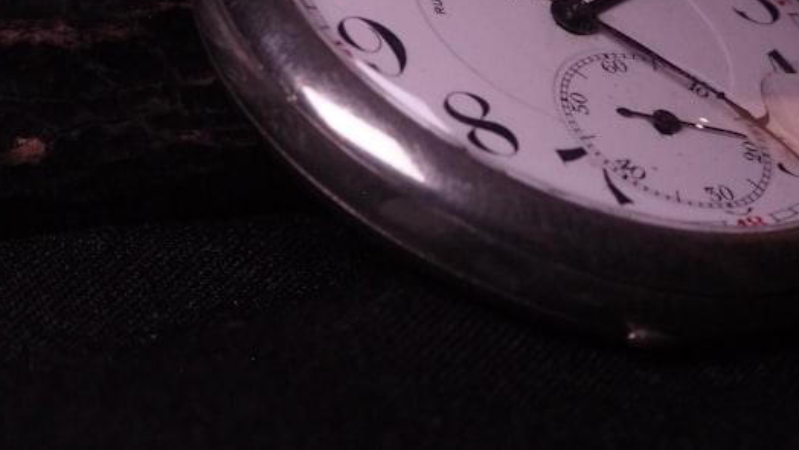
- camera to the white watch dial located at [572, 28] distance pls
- As far as I can tell, the white watch dial located at [572, 28] is 16.6 cm from the camera.
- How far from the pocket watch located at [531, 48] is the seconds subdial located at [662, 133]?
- distance from the seconds subdial located at [662, 133] to the pocket watch located at [531, 48] is roughly 1.0 cm
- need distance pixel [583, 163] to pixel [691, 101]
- The distance of pixel [583, 163] from pixel [691, 101] is about 1.2 cm.
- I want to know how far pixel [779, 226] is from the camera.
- Pixel [779, 226] has a depth from the camera of 15.5 cm.
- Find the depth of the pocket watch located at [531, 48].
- The camera's distance to the pocket watch located at [531, 48] comes out to 16.3 cm.
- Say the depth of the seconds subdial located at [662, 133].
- The seconds subdial located at [662, 133] sits 16.0 cm from the camera.
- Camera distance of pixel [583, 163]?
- From the lens, pixel [583, 163] is about 15.6 cm away.
